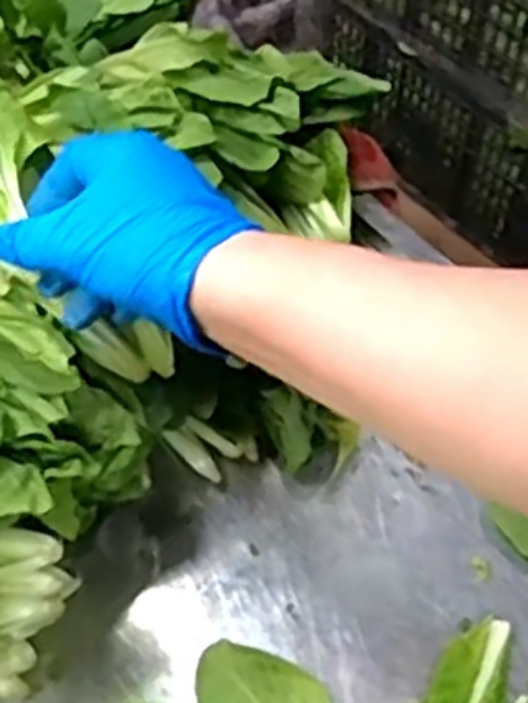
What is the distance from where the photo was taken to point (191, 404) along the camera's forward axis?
1.898 ft

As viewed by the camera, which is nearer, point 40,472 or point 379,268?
point 379,268

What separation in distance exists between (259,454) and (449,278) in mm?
280

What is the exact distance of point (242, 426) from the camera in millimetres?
597

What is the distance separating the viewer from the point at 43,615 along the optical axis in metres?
0.544

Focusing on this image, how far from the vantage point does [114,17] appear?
0.697 meters

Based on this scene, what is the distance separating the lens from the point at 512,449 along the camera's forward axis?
1.126 feet

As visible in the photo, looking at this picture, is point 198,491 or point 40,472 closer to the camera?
point 40,472

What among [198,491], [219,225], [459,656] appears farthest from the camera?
[198,491]

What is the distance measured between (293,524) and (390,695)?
0.363 ft

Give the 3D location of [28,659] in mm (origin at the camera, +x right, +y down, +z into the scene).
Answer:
(-124, 163, 560)

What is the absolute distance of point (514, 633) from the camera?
1.882 feet

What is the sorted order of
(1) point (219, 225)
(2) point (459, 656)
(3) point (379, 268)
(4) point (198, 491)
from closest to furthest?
(3) point (379, 268) → (1) point (219, 225) → (2) point (459, 656) → (4) point (198, 491)

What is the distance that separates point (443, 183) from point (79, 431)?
108.4cm

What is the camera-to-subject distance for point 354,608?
23.02 inches

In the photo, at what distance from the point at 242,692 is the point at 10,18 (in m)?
0.403

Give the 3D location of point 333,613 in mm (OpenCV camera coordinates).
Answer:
(40, 149, 583)

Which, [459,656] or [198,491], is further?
[198,491]

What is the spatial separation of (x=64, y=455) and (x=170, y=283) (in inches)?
4.29

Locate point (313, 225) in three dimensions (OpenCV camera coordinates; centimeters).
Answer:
(3.3, -8.4, 66.4)

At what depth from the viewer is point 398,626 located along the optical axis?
58.0 cm

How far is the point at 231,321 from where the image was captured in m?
0.399

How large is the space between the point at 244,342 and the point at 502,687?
0.899 feet
